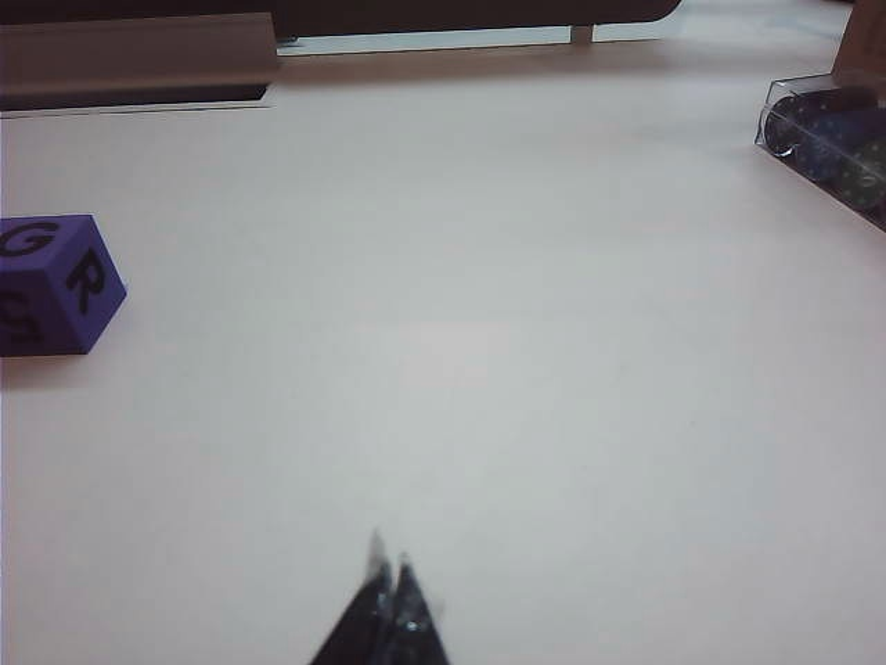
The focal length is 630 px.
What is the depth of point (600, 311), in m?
0.324
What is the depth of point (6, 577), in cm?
21.8
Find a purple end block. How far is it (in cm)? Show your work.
Pixel: (62, 290)
Edge pixels: (62, 216), (62, 353)
Apparent size = 353 - 216 = 137 px
Physical size ~ 6.8 cm
Distance from the camera = focal length * physical size / apparent size = 630 * 6.8 / 137 = 31.3 cm
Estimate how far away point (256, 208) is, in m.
0.425
